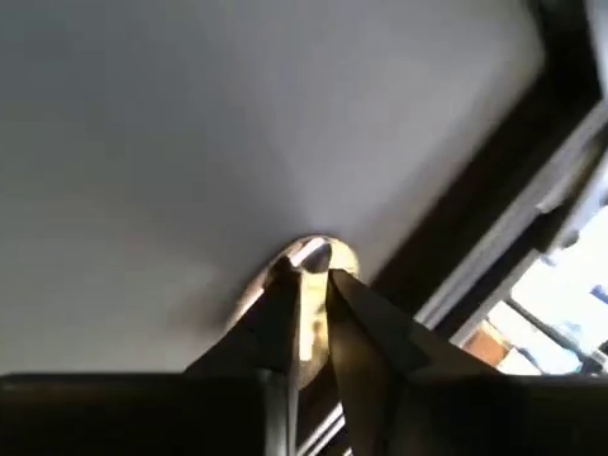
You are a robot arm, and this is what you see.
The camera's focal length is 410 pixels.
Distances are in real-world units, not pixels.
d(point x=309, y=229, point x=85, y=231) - 2.0 inches
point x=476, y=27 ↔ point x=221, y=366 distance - 3.3 inches
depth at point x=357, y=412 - 3.3 inches
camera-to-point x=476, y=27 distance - 3.5 inches
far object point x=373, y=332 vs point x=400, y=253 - point x=400, y=253
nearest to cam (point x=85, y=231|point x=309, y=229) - point x=85, y=231
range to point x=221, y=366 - 2.4 inches
